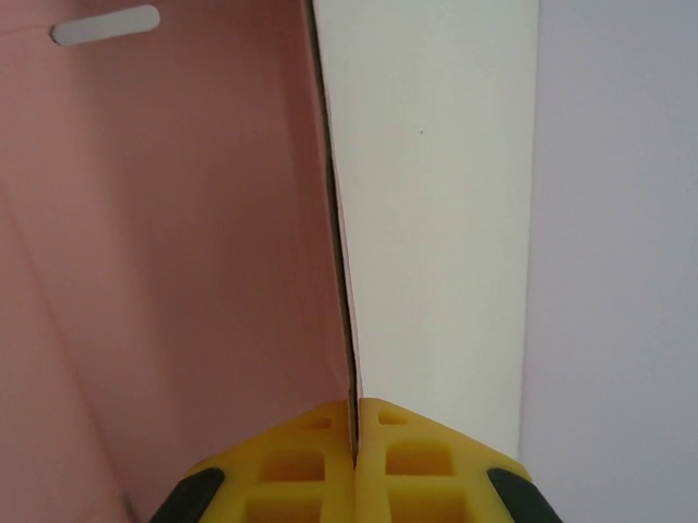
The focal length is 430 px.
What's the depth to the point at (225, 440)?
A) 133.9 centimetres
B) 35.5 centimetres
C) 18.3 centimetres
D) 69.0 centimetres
C
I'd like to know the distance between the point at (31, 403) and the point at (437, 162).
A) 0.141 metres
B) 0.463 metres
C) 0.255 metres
C
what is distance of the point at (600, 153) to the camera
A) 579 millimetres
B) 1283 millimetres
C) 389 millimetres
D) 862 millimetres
C
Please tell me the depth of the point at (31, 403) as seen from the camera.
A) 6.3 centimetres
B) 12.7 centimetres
B
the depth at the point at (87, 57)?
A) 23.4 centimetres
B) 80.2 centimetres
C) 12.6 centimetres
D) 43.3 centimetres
C
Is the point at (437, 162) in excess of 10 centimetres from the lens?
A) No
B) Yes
B
